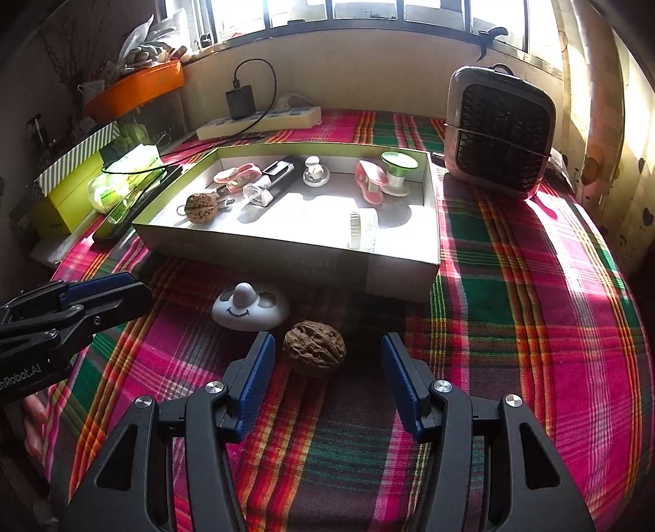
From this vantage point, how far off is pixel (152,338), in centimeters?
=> ~14.1 cm
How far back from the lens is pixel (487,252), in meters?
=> ~0.167 m
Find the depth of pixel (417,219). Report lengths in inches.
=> ~7.6 in
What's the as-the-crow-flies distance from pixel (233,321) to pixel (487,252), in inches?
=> ~7.2 in
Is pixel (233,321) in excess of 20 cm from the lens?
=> Nope
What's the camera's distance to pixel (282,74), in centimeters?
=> ~41.2 cm
